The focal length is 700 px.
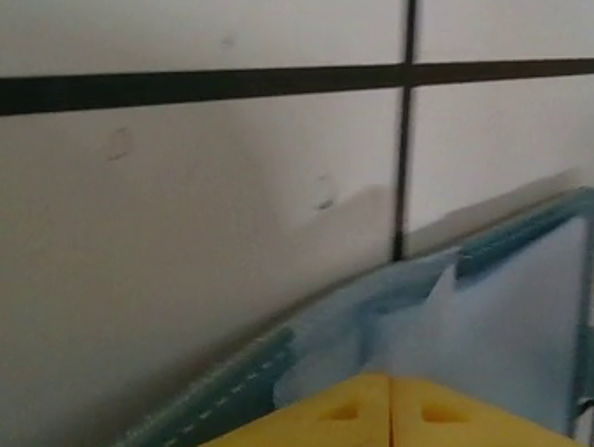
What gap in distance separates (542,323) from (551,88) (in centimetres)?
5.5

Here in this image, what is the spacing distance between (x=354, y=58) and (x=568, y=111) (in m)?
0.07

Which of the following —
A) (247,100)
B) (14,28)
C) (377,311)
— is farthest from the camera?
(377,311)

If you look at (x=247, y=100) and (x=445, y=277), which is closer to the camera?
(x=247, y=100)

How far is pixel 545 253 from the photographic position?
152mm

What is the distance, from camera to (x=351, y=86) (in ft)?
0.34

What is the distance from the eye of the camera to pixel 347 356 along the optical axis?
4.37 inches

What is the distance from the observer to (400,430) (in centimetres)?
7.6

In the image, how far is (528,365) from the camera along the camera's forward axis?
15.9 cm

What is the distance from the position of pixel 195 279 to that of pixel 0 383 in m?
0.03

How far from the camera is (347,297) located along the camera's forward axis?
11.0 cm

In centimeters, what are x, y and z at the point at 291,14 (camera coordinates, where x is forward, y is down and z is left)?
(9.3, -2.9, 0.1)

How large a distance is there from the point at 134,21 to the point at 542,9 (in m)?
0.09

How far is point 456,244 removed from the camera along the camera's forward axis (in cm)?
13.2

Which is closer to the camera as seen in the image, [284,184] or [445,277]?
[284,184]

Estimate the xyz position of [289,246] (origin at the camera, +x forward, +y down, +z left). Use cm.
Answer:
(10.4, 0.3, 0.1)

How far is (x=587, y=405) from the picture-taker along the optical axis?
20.1 centimetres

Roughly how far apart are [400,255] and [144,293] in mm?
50

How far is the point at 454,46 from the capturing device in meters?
0.12

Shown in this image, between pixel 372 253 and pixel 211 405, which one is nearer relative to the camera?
pixel 211 405

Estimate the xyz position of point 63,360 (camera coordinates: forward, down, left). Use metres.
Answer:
(0.084, 0.015, 0.026)

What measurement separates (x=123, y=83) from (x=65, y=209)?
1.5 centimetres

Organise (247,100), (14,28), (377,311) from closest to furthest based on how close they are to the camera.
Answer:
1. (14,28)
2. (247,100)
3. (377,311)
